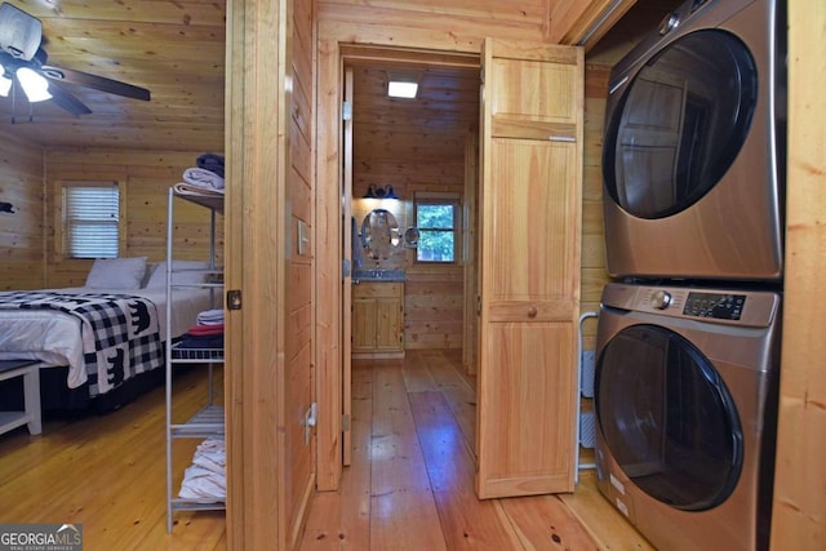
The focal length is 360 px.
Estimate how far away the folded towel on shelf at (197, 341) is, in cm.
142.1
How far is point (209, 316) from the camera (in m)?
1.52
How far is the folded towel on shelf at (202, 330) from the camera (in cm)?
146.6
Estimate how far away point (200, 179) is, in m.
1.36
